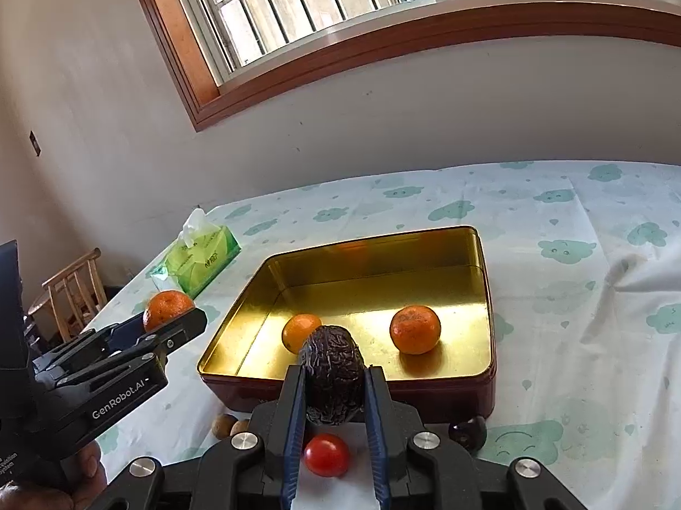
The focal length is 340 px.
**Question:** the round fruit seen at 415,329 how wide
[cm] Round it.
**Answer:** Approximately 4 cm.

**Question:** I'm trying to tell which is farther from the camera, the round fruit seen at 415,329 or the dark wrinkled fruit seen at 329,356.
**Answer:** The farther one is the round fruit.

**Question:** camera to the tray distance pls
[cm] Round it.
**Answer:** Maybe 38 cm.

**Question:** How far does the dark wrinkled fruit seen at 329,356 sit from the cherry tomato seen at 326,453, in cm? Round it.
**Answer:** Roughly 12 cm in a straight line.

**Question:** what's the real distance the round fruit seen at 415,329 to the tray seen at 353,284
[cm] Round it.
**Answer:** About 13 cm, straight-line.

